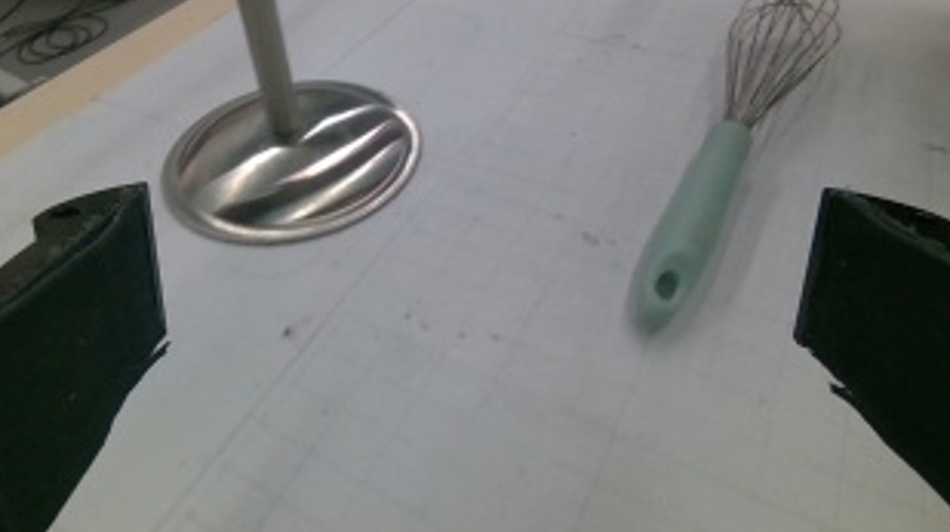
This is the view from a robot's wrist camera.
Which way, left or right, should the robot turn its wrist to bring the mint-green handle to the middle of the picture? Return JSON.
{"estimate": "right"}
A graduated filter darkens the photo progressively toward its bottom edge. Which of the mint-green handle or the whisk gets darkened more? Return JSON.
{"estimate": "the mint-green handle"}
